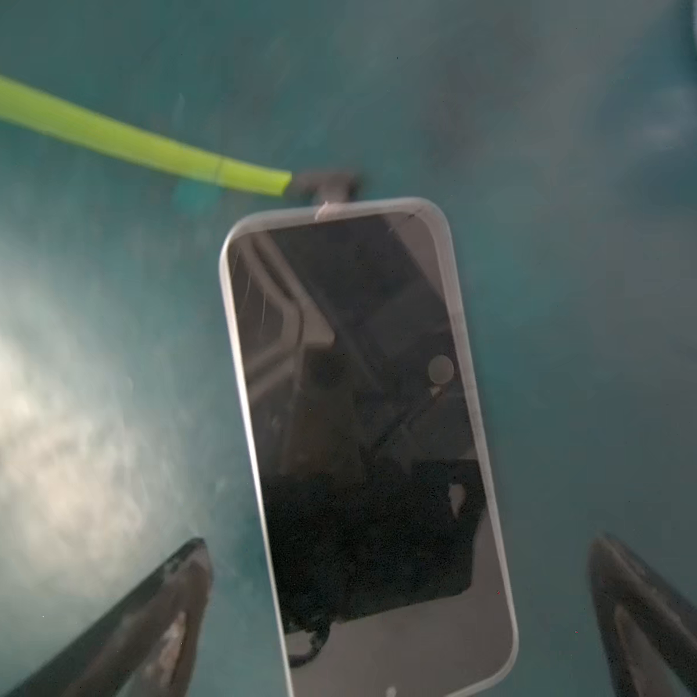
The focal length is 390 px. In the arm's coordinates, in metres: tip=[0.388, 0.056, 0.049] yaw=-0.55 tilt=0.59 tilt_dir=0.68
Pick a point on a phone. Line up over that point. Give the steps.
Phone: pixel (338, 279)
Going straight down, the gripper lands at: (367, 506)
Offset right in the picture: about -0.012 m
Offset up in the picture: about 0.076 m
Picture right, in the arm's axes = (cos(yaw), sin(yaw)) = (cos(-0.55), sin(-0.55)) = (0.853, -0.523)
Picture up, in the arm's axes = (-sin(yaw), cos(yaw)) = (0.523, 0.853)
Move = offset right * picture right + offset up * picture up = -0.012 * (0.853, -0.523) + 0.076 * (0.523, 0.853) = (0.030, 0.071) m
New position = tip + move = (0.388, 0.056) + (0.030, 0.071) = (0.418, 0.127) m
Distance to move = sqrt(0.030^2 + 0.071^2) = 0.077 m
Lined up already (within 0.02 m)? 0.077 >= 0.02, so no
